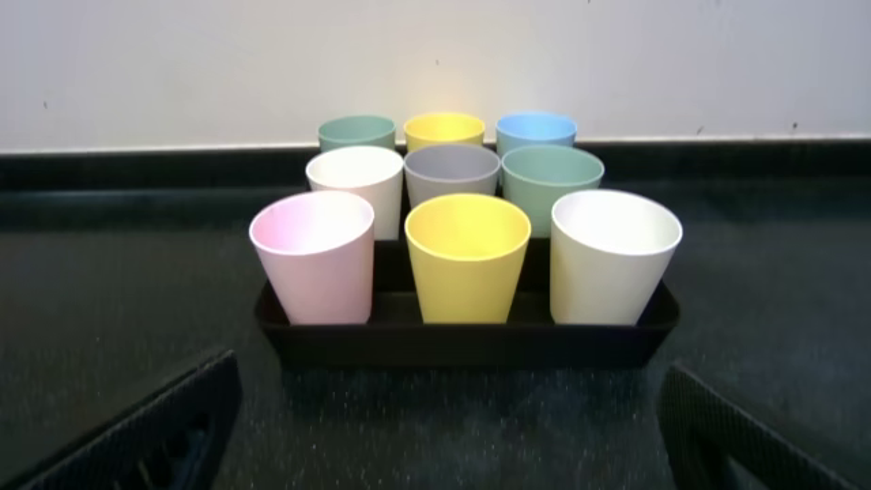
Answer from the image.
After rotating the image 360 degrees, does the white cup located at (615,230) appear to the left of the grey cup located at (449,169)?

no

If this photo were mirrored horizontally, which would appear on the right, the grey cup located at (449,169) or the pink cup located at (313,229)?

the pink cup

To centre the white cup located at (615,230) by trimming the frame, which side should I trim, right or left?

left

